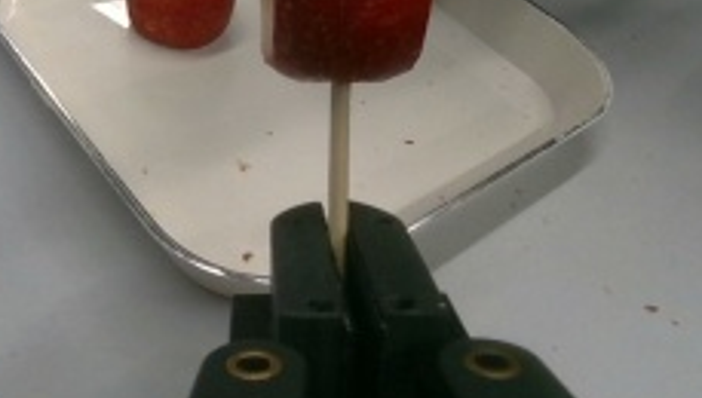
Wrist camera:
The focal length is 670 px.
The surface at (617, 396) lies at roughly 15.6cm from the camera.
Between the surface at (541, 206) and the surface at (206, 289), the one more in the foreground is the surface at (206, 289).
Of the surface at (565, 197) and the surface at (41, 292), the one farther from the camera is the surface at (565, 197).
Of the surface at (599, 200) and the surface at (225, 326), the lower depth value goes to the surface at (225, 326).
